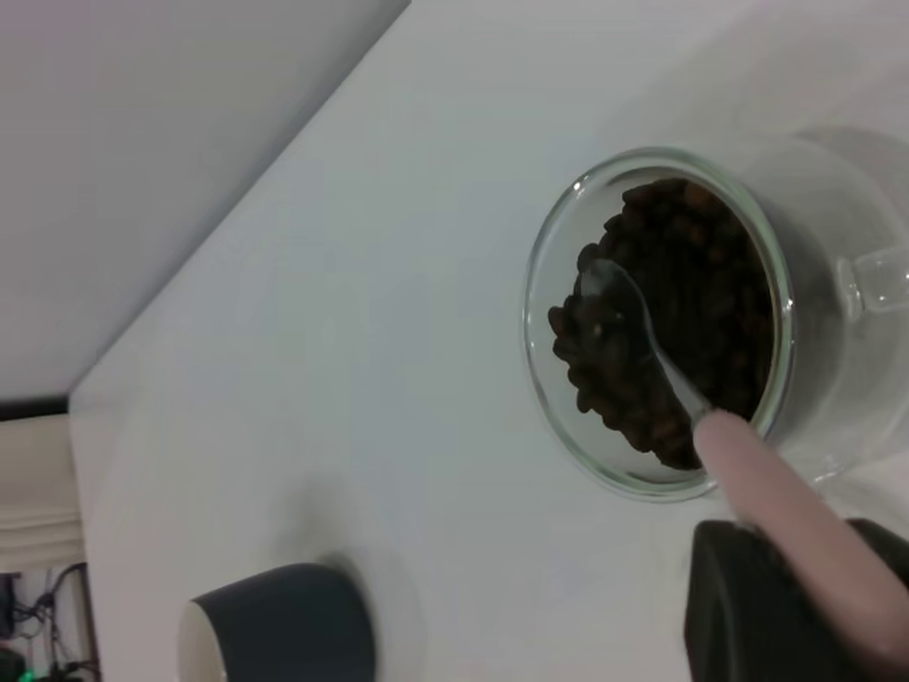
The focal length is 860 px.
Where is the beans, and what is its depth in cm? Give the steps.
Position in the image: (698, 313)
Edge pixels: (604, 424), (742, 225)
Span in pixels = √((742 - 604)² + (424 - 225)²) = 242 px
Actual span ≈ 6.5 cm
Distance = focal length · actual span / span in pixels = 860 · 6.5 / 242 = 23.1 cm
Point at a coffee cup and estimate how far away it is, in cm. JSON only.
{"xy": [823, 226], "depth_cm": 26.0}
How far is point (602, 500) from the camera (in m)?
0.339
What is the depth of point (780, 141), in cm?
27.0
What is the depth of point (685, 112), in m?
0.298
